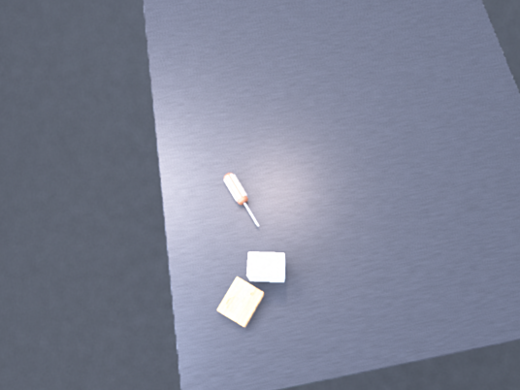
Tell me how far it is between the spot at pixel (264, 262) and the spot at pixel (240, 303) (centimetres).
8.8
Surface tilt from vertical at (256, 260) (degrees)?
90
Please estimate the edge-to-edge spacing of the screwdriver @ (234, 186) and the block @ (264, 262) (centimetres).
5.7
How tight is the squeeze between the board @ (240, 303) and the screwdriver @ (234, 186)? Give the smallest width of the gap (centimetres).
9.8
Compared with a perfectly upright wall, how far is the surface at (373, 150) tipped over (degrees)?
90
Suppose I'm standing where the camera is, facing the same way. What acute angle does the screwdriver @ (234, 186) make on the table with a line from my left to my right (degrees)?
60
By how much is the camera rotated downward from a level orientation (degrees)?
71
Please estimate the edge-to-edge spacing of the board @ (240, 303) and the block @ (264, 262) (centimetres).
0.7
